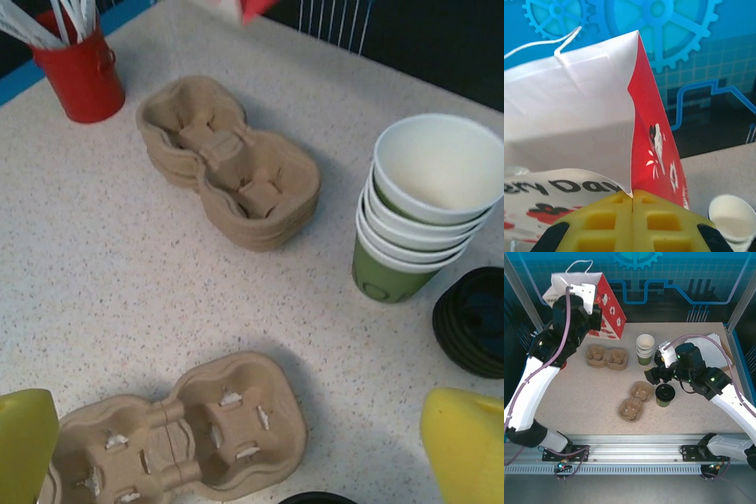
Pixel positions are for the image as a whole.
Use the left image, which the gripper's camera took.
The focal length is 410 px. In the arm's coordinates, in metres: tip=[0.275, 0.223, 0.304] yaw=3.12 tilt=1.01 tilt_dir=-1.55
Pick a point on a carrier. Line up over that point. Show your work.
Carrier: pixel (179, 436)
Spot straight below the gripper: (260, 478)
Error right in the image ~ -0.064 m
Error up in the image ~ 0.031 m
Image right, in the arm's axes = (cos(yaw), sin(yaw)) = (cos(3.12), sin(3.12)) = (-1.000, 0.022)
Image up, in the arm's axes = (-sin(yaw), cos(yaw)) = (-0.022, -1.000)
Move = error right * image right + error up * image up = -0.064 * (-1.000, 0.022) + 0.031 * (-0.022, -1.000) = (0.063, -0.032) m
New position = tip + move = (0.275, 0.223) + (0.063, -0.032) = (0.338, 0.191) m
Distance to move = sqrt(0.063**2 + (-0.032)**2) = 0.071 m
Lined up to begin with (within 0.02 m)? 0.071 >= 0.02, so no
